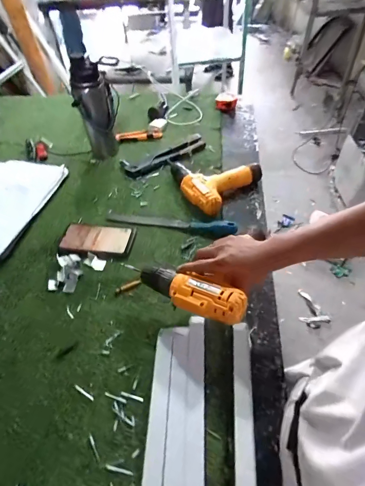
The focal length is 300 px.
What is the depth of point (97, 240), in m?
0.673
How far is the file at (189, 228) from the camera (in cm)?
68.9
